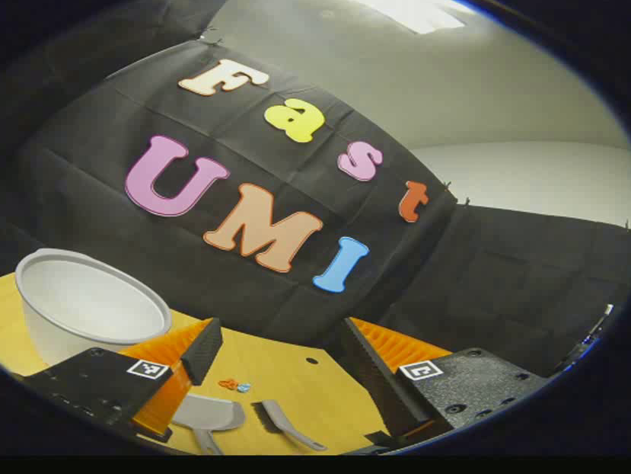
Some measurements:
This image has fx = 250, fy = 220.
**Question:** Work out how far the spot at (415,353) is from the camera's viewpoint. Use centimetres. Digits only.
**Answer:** 9.7

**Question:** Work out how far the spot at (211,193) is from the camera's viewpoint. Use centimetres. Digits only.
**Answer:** 64.0

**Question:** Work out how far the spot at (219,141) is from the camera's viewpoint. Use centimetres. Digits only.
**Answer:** 62.5

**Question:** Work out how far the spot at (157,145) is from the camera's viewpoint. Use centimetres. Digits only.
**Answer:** 56.8

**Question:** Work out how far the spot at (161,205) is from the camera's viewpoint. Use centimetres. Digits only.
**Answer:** 59.5

